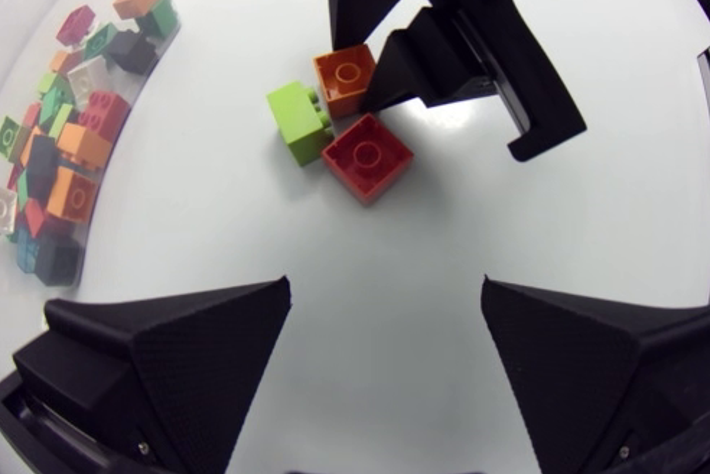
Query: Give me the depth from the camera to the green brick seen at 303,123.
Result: 14.6 centimeters.
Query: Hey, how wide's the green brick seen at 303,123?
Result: 2.2 centimeters.
